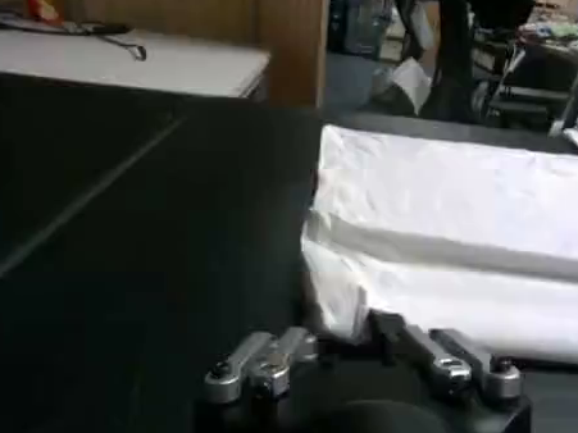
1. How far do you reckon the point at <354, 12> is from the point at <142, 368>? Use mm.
The 3D distance between the point at <354, 12> and the point at <142, 368> comes to 6424 millimeters.
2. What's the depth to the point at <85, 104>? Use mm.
The depth of the point at <85, 104> is 566 millimeters.
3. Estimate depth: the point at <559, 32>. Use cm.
From where the picture was taken, the point at <559, 32> is about 192.6 centimeters away.
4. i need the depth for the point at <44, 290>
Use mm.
The depth of the point at <44, 290> is 256 millimeters.
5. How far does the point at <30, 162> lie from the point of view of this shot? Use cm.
The point at <30, 162> appears at a camera distance of 40.1 centimeters.
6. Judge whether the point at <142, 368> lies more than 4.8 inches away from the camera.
Yes.
